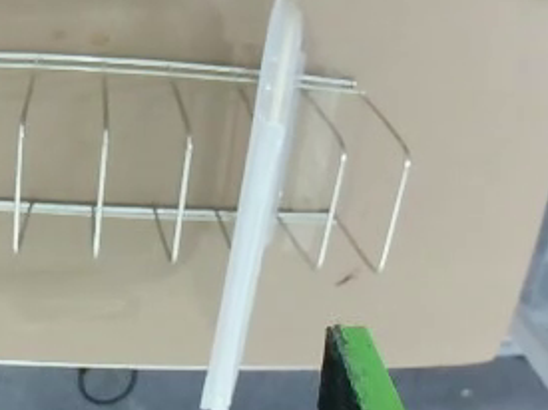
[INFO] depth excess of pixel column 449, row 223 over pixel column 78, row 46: 0.085 metres.
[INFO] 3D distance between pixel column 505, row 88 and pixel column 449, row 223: 0.095 metres.
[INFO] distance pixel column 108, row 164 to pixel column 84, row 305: 0.097 metres.
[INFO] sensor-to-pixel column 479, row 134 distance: 0.455 metres.
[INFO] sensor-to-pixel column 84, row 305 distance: 0.448 metres.
